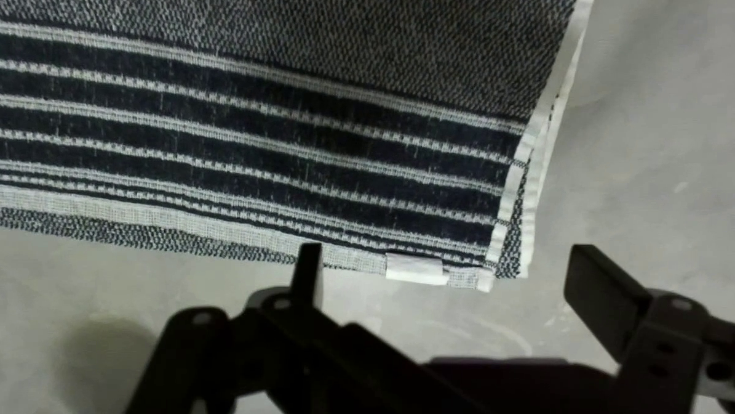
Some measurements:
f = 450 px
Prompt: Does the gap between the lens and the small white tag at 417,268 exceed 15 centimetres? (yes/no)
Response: yes

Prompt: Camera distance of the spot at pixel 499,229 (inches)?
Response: Roughly 11.5 inches.

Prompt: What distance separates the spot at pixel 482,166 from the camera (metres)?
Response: Looks like 0.282 metres.

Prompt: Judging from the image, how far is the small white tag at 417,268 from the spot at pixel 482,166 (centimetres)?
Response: Somewhere around 7.8 centimetres.

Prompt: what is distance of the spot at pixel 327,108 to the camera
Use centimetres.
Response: 26.6 centimetres from the camera.

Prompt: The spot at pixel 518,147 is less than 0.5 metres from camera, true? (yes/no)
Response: yes

